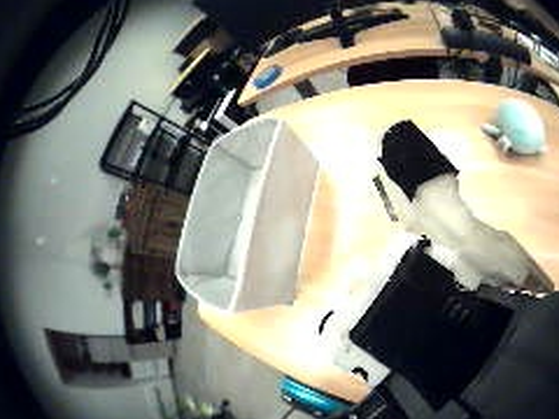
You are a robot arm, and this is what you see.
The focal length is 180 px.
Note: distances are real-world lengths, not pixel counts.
The direct distance between point (359, 98) and point (362, 199) works out to 30.2 centimeters.
The direct distance between point (285, 361) and point (294, 245) works out to 26.4 centimeters.
The direct distance between point (387, 222) and point (222, 208) works out to 39.9 centimeters.
As far as I can tell, point (224, 368) is 138.1 centimeters from the camera.
